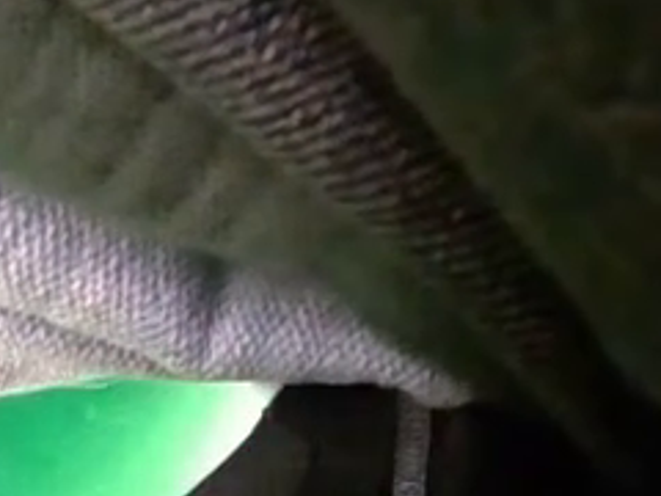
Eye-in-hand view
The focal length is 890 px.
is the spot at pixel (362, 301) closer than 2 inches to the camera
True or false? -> false
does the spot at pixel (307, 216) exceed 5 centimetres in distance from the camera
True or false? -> true
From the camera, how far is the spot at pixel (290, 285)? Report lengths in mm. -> 78 millimetres
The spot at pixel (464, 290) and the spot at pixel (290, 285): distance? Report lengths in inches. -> 0.6 inches
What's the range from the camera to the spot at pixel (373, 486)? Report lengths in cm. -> 6.5 centimetres
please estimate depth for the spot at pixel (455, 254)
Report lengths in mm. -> 68 millimetres
